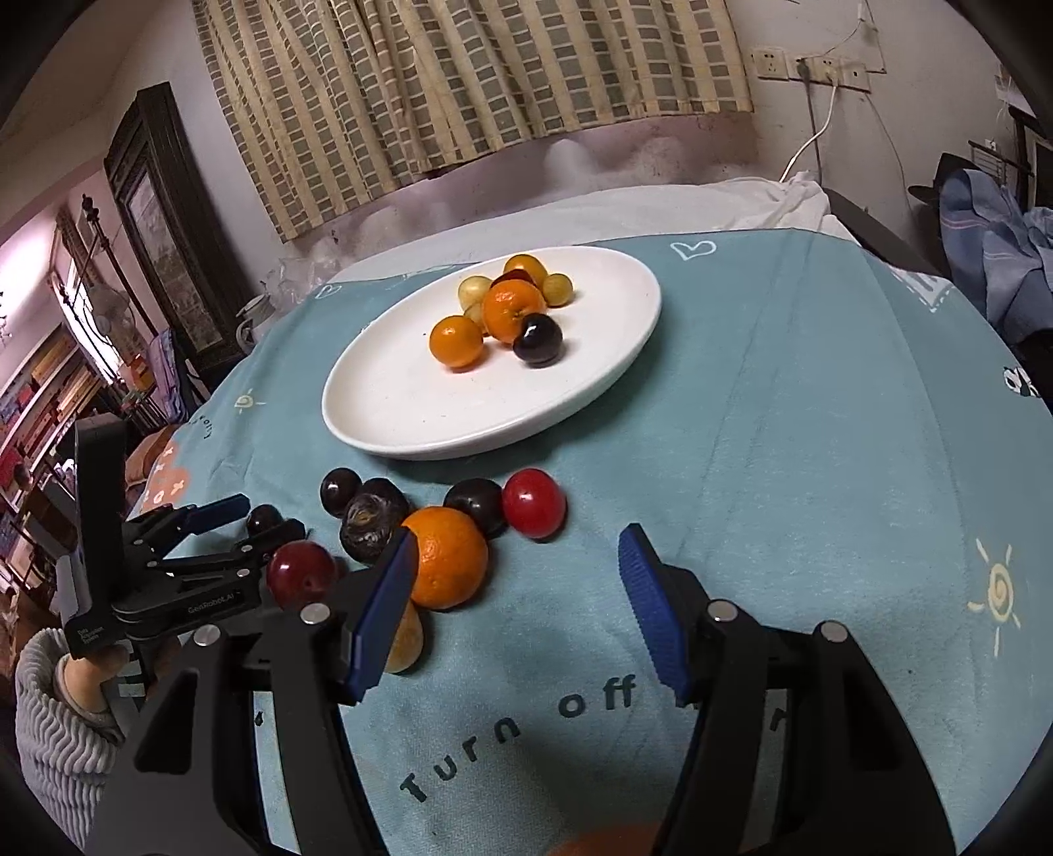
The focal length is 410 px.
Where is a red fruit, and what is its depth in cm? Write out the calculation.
Pixel: (532, 500)
Edge pixels: (509, 479), (557, 528)
Size in pixels = sqrt((557 - 509)**2 + (528 - 479)**2) = 69 px
True size ~ 3.0 cm
Depth = focal length * true size / size in pixels = 410 * 3.0 / 69 = 17.8 cm
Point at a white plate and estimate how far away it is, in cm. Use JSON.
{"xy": [389, 400], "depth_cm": 29.6}
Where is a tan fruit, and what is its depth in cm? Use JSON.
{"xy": [407, 646], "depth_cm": 13.9}
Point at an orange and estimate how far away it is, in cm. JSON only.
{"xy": [451, 545], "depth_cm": 15.6}
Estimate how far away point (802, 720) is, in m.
0.047
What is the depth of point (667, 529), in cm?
15.8
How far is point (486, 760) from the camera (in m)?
0.109
